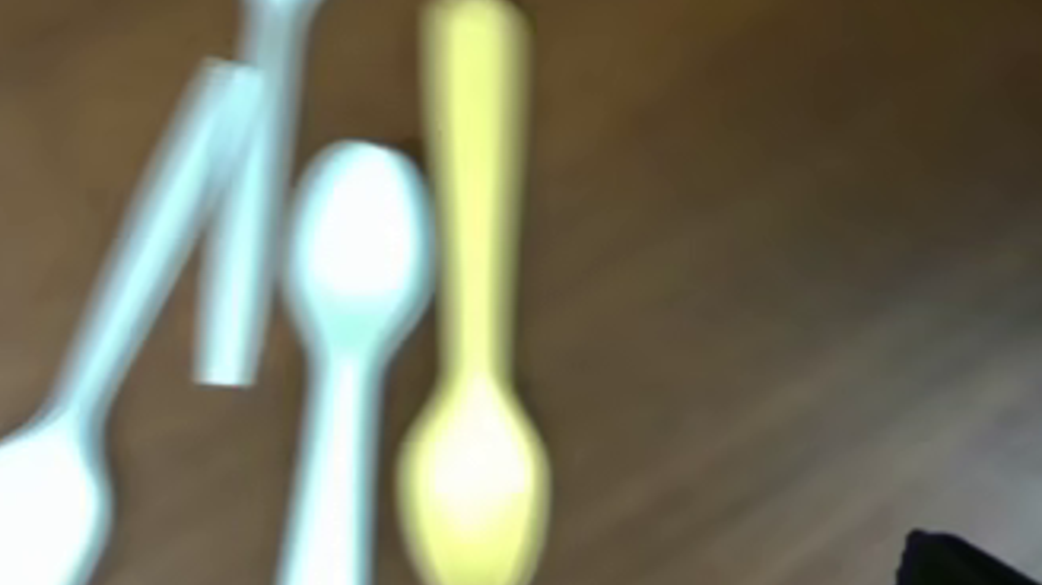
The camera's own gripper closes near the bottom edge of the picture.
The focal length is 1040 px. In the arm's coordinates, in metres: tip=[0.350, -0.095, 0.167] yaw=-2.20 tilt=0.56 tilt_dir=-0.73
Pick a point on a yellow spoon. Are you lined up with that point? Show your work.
Yellow spoon: at (474, 459)
Spot straight below the gripper: (385, 418)
Gap right in the picture ≈ 0.023 m
Gap up in the picture ≈ -0.010 m
Picture right, in the arm's axes = (cos(yaw), sin(yaw)) = (cos(-2.20), sin(-2.20)) = (-0.589, -0.808)
Picture up, in the arm's axes = (-sin(yaw), cos(yaw)) = (0.808, -0.589)
Move = gap right × picture right + gap up × picture up = 0.023 × (-0.589, -0.808) + (-0.010) × (0.808, -0.589) = (-0.022, -0.013) m
Goal = tip + move = (0.350, -0.095) + (-0.022, -0.013) = (0.328, -0.108) m
Distance to move = √((-0.022)² + (-0.013)²) = 0.026 m
Lined up (within 0.02 m)? 0.026 ≥ 0.02, so no
